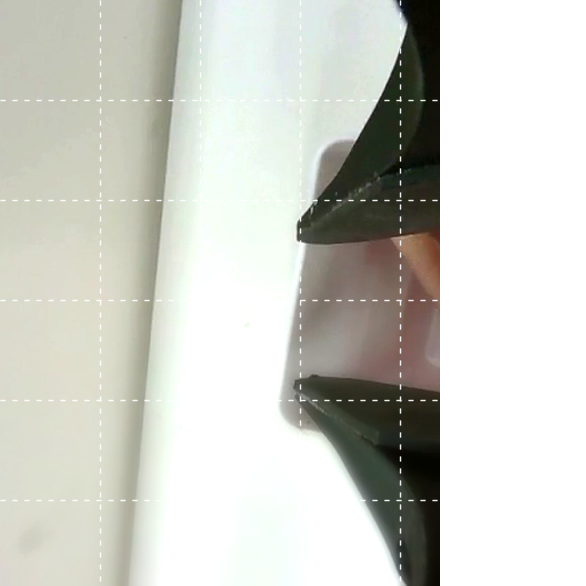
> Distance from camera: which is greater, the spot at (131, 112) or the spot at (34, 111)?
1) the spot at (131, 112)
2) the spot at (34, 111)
1
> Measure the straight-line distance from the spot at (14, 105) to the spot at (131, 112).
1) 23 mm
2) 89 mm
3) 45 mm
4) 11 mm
2
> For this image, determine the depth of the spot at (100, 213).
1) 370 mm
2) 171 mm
1
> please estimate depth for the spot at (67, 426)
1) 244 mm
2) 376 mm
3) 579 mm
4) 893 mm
2
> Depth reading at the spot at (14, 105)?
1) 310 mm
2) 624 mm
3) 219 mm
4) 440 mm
1
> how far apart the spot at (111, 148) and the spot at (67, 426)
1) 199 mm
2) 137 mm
1
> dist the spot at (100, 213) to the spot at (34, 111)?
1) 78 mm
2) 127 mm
1
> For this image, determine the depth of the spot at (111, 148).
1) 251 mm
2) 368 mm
2
